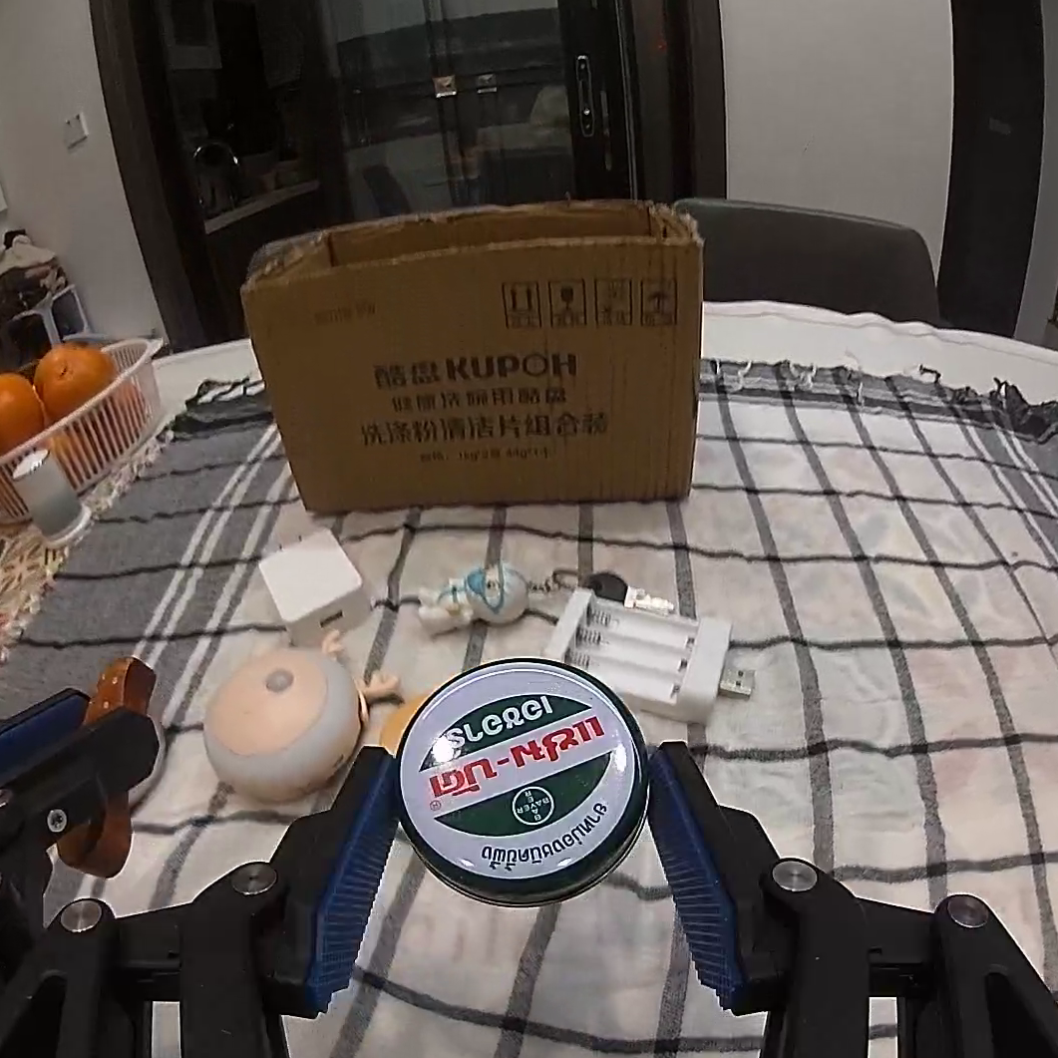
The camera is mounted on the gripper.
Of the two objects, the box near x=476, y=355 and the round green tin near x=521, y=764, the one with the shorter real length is the round green tin.
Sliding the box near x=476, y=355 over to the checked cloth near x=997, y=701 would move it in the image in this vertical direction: down.
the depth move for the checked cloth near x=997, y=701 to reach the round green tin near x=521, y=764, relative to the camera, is closer
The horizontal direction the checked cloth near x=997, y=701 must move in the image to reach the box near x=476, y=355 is left.
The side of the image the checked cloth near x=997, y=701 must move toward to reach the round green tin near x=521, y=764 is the left.
